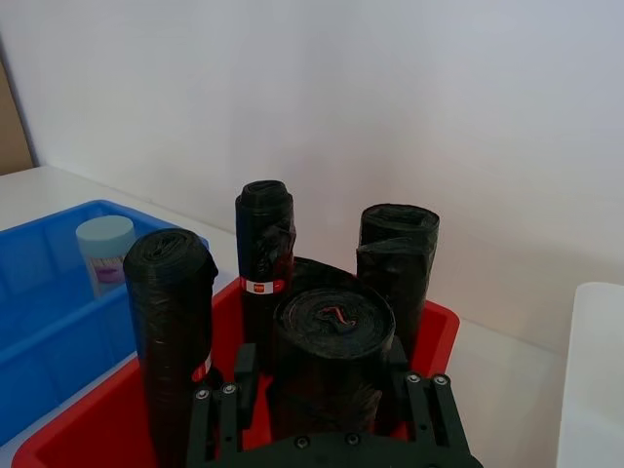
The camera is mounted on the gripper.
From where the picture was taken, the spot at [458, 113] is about 33 cm away.
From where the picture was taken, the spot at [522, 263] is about 36 cm away.
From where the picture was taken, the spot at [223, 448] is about 12 cm away.
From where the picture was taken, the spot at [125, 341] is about 32 cm away.
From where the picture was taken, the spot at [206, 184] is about 53 cm away.
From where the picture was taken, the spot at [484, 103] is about 32 cm away.
